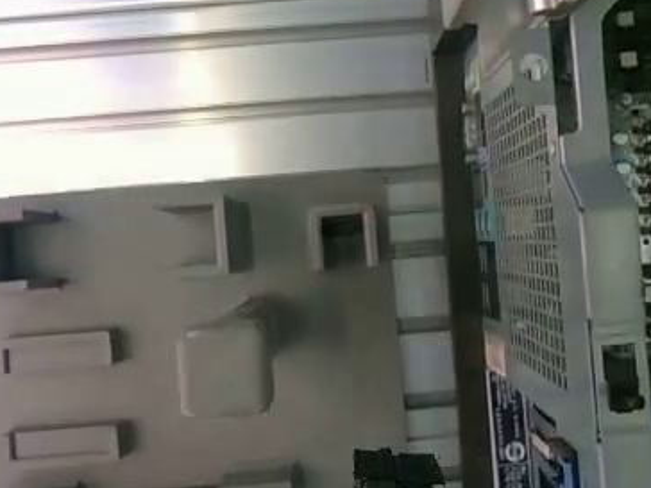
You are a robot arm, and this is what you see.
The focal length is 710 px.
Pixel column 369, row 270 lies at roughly 36.7 centimeters from the camera.
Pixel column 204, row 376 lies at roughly 22.9 centimeters from the camera.
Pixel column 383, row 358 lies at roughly 36.7 centimeters from the camera.
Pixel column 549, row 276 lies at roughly 24.0 centimeters from the camera.
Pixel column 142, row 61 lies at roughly 37.3 centimeters from the camera.
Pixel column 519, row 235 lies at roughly 27.7 centimeters from the camera.
